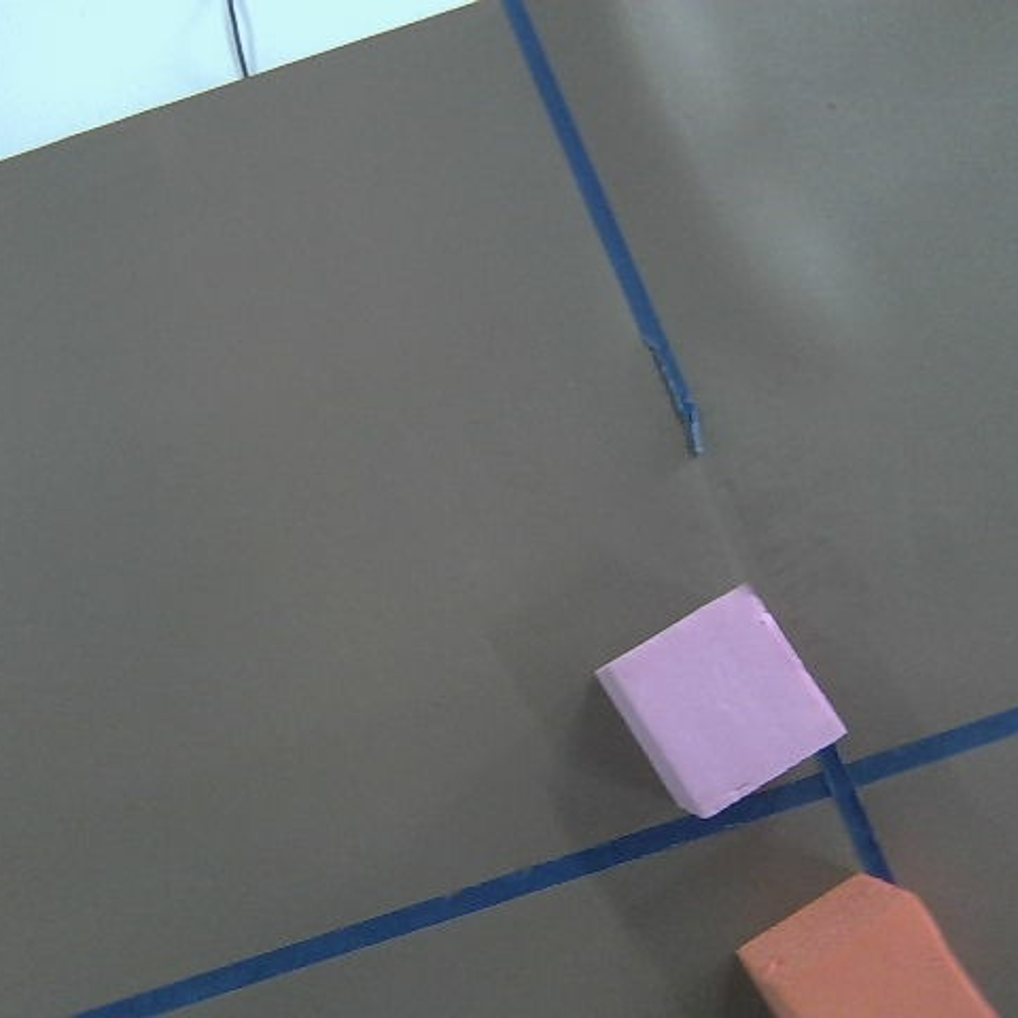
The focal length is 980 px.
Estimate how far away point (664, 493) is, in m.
0.429
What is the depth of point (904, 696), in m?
0.404
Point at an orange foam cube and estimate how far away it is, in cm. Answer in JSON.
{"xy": [864, 953], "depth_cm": 34.1}
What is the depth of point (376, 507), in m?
0.439
